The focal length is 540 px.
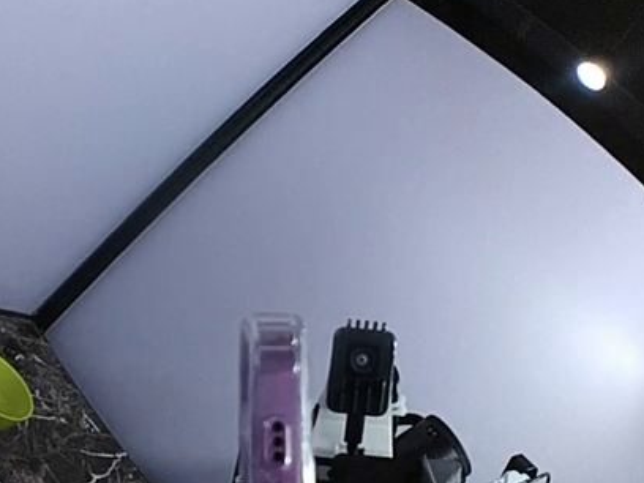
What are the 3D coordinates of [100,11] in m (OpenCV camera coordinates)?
(-0.265, -0.281, 0.579)

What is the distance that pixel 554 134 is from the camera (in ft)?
2.906

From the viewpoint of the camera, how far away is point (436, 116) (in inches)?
36.56

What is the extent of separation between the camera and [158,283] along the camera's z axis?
940 millimetres

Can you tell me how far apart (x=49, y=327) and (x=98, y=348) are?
0.401ft

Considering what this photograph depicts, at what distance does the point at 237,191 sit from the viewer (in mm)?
958

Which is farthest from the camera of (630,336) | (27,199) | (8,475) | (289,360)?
(630,336)

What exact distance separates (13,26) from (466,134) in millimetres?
723

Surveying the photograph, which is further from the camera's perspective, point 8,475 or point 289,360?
point 8,475

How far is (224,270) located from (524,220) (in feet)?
1.697

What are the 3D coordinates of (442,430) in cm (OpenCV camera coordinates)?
(8.9, 13.5, 36.9)

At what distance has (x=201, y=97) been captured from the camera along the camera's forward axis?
0.865 metres

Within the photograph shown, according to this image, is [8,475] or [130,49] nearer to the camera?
[8,475]

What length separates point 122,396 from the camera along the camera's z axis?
895 mm

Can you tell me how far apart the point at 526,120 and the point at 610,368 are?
443 mm

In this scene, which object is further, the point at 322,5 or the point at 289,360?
the point at 322,5

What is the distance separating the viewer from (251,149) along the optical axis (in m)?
0.974

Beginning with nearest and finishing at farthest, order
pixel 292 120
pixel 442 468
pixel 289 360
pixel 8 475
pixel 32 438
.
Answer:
pixel 289 360
pixel 442 468
pixel 8 475
pixel 32 438
pixel 292 120

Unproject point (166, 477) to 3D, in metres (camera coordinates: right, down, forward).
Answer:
(-0.260, 0.410, 0.849)

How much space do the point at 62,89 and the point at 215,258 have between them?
413mm

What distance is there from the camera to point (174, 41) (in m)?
0.720

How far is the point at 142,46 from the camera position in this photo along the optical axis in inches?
26.76

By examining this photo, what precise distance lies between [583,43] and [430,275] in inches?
94.64
